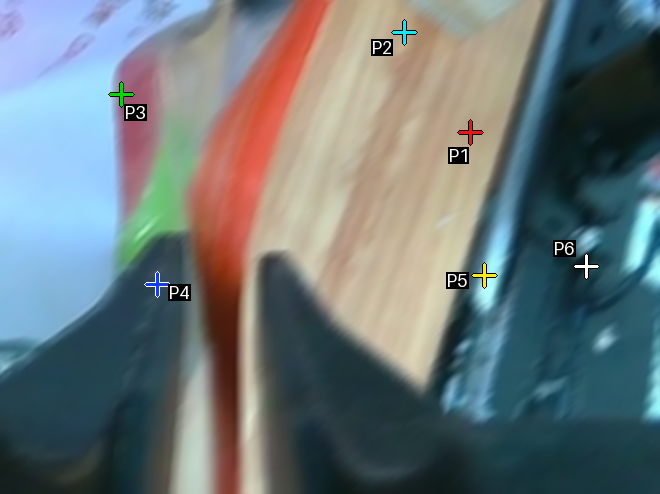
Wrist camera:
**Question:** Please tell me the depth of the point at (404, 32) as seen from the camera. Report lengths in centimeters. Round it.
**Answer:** Maybe 48 centimeters.

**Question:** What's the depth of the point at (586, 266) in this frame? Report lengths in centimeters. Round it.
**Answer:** It's about 49 centimeters away.

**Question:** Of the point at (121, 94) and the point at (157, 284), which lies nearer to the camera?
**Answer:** the point at (157, 284)

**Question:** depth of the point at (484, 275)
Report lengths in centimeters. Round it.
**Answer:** About 46 centimeters from the camera.

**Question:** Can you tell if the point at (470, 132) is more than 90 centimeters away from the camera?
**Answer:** no

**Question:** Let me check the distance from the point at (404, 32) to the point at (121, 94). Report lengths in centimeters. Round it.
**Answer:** 35 centimeters or so.

